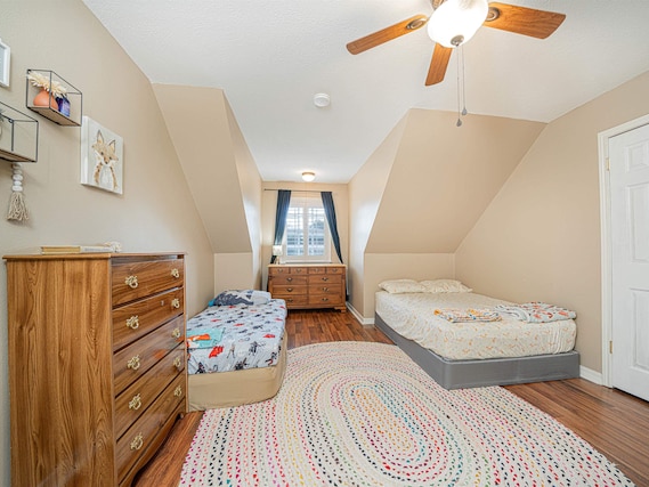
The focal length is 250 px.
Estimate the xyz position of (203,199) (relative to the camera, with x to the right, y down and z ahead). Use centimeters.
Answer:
(-135, -50, 293)

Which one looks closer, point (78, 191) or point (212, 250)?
point (78, 191)

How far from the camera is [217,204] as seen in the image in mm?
3004

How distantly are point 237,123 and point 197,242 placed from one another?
4.65 ft

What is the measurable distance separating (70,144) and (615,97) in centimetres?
372

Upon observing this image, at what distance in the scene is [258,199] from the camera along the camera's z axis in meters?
4.29

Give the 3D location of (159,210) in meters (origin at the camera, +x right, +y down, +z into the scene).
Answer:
(-1.36, -0.27, 2.17)

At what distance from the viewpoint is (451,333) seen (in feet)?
6.70

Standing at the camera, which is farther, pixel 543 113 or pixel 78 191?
pixel 543 113

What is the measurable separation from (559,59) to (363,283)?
3.08 m

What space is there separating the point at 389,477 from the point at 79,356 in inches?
59.1

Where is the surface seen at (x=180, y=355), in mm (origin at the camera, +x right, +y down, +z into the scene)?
(-945, 743, 1736)

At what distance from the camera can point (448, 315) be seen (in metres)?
2.26

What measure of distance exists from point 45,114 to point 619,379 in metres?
3.98

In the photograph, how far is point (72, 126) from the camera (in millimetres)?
1318

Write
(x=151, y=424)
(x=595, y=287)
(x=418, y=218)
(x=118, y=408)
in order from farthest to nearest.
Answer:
(x=418, y=218), (x=595, y=287), (x=151, y=424), (x=118, y=408)

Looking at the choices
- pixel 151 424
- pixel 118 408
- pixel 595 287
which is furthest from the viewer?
pixel 595 287

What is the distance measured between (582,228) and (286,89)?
2827 millimetres

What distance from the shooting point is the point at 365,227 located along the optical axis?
3762 mm

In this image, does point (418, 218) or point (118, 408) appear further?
point (418, 218)

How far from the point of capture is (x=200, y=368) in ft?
6.06

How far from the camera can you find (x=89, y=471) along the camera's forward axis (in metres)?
1.06

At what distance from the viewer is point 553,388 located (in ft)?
6.43
